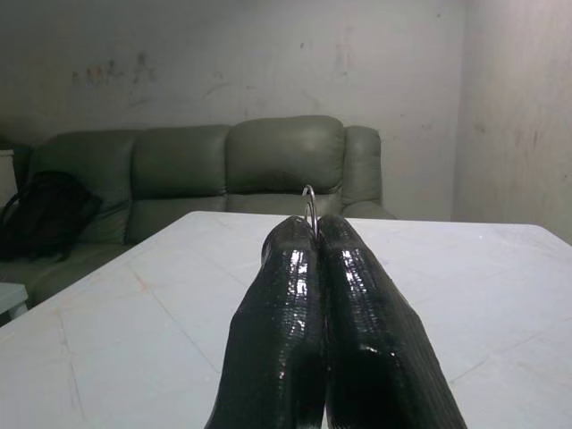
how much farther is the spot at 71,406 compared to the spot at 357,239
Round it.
0.23 meters
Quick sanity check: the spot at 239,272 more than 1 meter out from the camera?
no
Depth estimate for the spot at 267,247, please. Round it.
0.09 meters
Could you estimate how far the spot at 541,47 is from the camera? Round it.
0.95 meters
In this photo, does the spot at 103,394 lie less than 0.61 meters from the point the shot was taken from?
yes
